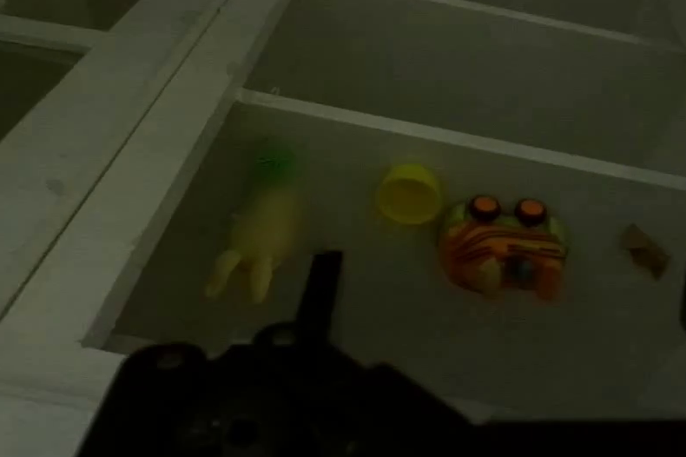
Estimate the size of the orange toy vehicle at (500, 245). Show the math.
Real size ≈ 12.1 cm
Opposite edges: (437, 240), (565, 252)
Size in the image = √((565 − 437)² + (252 − 240)²) = 129 px
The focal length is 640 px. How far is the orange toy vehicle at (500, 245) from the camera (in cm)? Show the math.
Distance from the camera = focal length × real size / size in the image = 640 × 12.1 / 129 = 60.0 cm
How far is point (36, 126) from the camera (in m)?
0.429
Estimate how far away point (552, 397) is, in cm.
79.7
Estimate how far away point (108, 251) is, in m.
0.376
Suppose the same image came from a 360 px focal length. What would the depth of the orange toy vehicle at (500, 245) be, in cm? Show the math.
Distance from the camera = focal length × real size / size in the image = 360 × 12.1 / 129 = 33.8 cm
